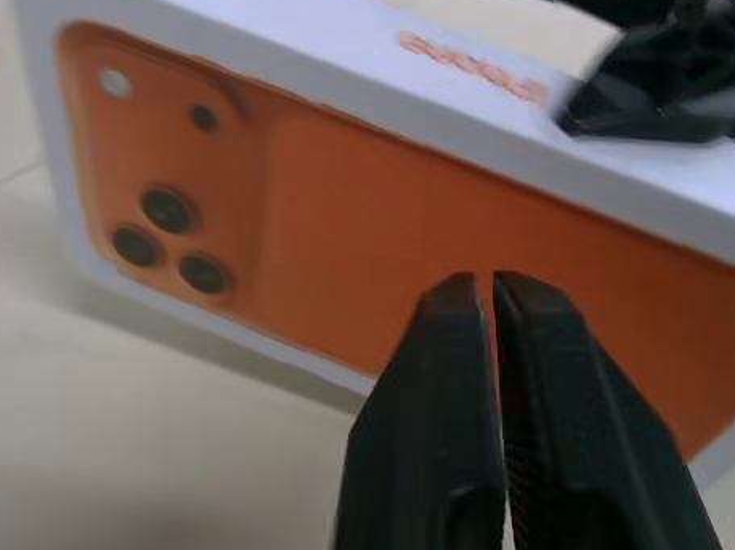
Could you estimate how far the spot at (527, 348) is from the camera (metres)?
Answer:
~0.069m.
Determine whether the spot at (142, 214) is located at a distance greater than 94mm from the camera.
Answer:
Yes.
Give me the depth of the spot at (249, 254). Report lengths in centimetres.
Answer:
~16.1cm.
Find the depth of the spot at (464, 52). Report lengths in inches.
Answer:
~4.8in.
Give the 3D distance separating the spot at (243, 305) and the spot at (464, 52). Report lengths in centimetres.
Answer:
~9.1cm.
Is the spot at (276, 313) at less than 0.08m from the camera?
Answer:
No.
